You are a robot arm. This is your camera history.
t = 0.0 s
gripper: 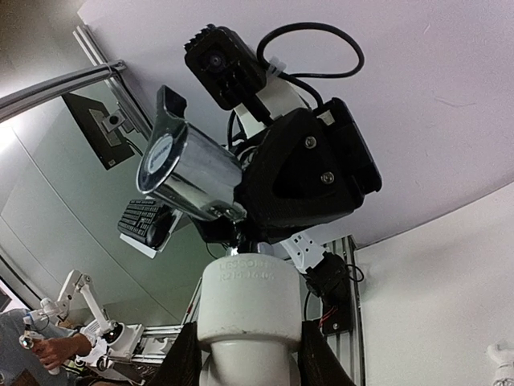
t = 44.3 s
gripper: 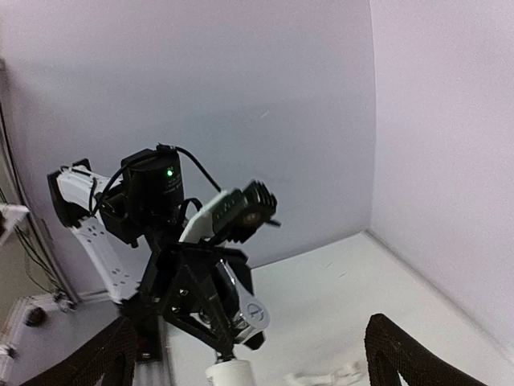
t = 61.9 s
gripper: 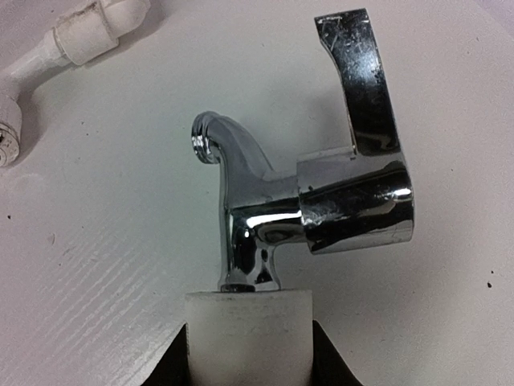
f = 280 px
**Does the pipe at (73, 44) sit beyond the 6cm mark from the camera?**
yep

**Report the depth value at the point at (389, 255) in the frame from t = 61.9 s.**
about 12.2cm

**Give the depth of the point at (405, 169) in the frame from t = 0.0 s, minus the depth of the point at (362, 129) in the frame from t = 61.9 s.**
53.0cm

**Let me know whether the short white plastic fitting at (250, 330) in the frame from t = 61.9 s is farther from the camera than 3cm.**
yep

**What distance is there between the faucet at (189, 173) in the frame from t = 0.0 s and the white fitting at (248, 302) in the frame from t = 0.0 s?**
about 4.5cm

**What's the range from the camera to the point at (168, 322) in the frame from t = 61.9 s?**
about 11.1cm

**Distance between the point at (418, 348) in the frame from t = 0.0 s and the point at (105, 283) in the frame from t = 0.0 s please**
about 203.5cm

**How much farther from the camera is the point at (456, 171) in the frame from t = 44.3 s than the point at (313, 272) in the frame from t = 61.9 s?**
44.2cm

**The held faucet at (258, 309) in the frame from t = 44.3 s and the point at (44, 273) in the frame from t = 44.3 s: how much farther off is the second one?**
about 52.3cm

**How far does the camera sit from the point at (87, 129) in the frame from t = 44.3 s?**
about 57.5cm

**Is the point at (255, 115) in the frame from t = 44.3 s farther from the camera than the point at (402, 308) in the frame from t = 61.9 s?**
yep

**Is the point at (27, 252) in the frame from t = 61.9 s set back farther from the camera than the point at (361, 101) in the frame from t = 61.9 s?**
yep

